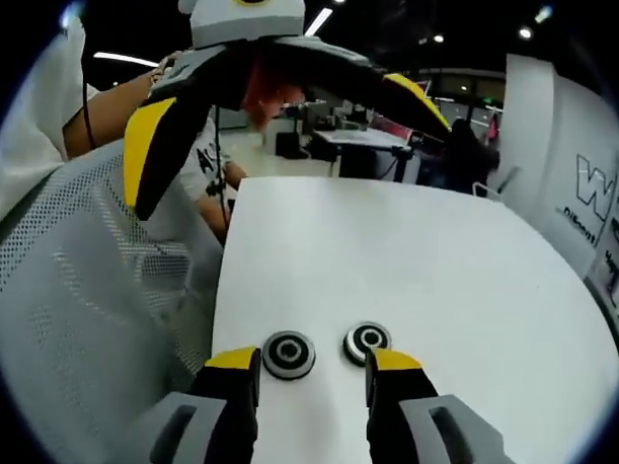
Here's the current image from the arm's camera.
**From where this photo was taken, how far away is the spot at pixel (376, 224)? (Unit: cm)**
37.8 centimetres

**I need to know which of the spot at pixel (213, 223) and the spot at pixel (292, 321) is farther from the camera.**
the spot at pixel (213, 223)

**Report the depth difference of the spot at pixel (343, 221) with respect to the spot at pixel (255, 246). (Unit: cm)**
8.3 centimetres

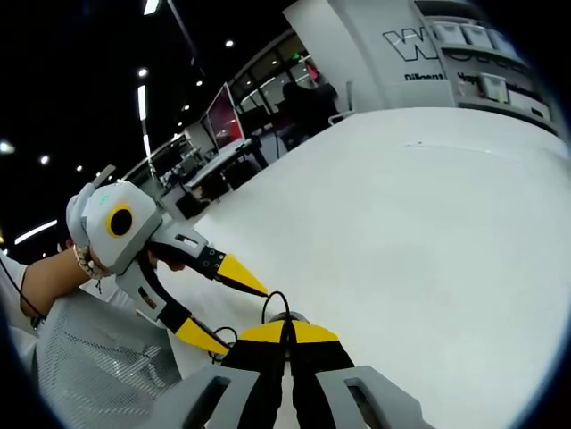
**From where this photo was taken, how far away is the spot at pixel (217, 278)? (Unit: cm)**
15.5 centimetres

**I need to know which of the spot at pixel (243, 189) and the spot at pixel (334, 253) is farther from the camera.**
the spot at pixel (243, 189)

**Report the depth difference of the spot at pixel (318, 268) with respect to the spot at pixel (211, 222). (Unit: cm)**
-26.5 centimetres

